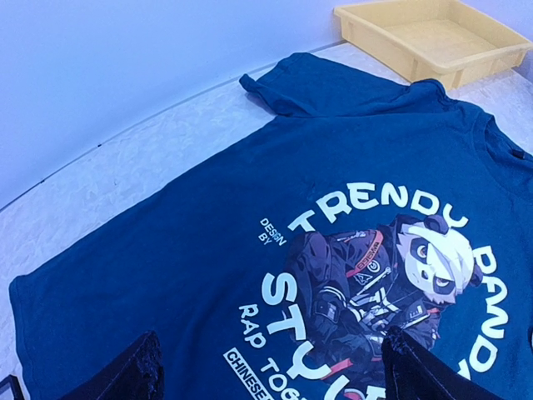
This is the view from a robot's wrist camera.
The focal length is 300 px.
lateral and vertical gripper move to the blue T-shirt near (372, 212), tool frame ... 0.10 meters to the right, 0.04 meters down
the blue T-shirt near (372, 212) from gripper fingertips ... 0.20 meters
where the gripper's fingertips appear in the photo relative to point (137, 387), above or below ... above
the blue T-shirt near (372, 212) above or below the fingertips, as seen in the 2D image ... above
